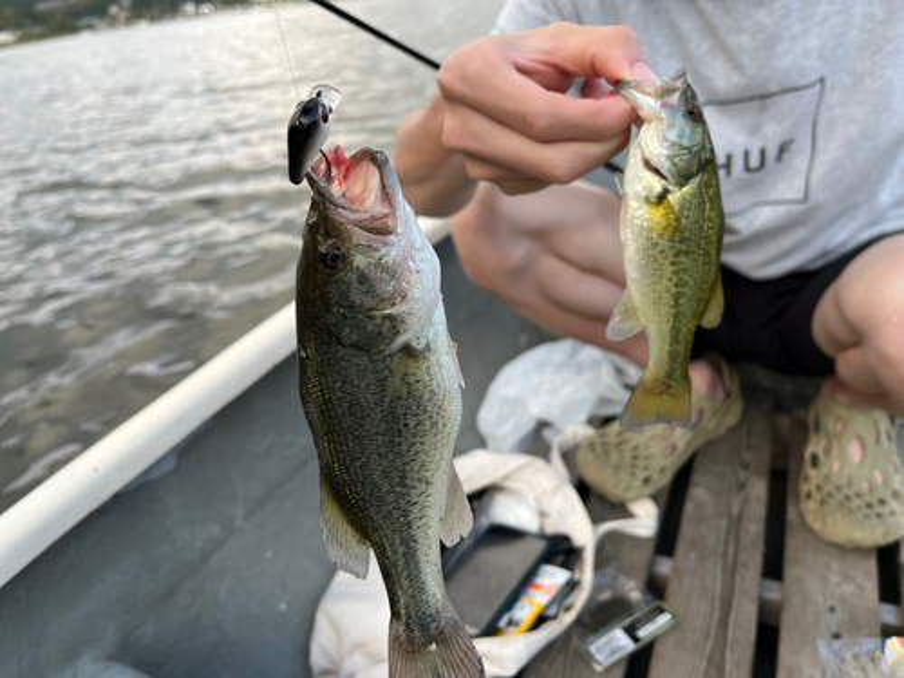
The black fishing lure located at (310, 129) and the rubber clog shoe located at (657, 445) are 53 cm apart.
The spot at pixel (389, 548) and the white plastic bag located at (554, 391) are 49 cm apart.
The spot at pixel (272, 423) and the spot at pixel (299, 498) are 8 cm apart.
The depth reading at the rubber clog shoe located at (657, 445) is 80 cm.
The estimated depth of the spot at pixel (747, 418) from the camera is 92 cm.
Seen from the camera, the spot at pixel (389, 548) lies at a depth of 49 cm.
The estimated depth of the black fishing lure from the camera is 38 cm.
